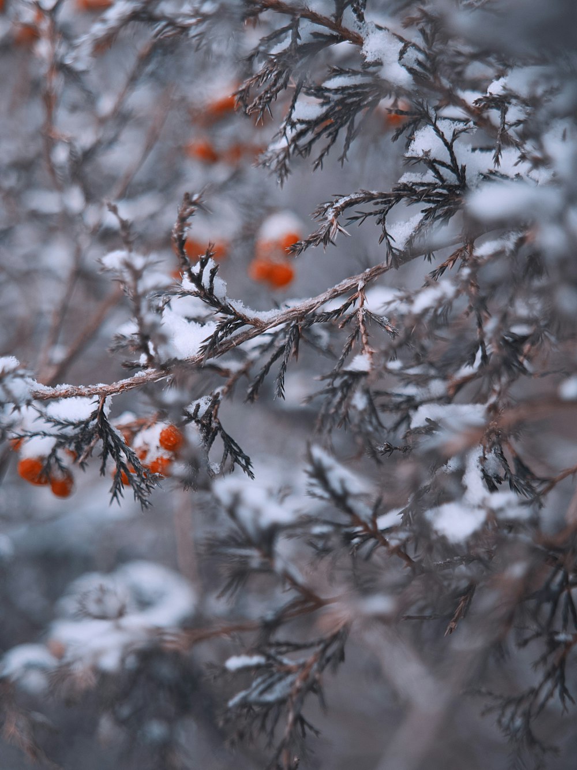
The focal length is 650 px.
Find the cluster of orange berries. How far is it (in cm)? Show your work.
Pixel: (206, 143)
Edge pixels: (205, 104), (231, 164)
Size in pixels = sqrt((231 - 205)^2 + (164 - 104)^2) = 65 px
Physical size: about 2.5 cm
Depth = focal length * physical size / size in pixels = 650 * 2.5 / 65 = 25.0 cm
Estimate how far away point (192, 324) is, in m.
0.134
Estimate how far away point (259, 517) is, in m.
0.112
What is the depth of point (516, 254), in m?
0.112
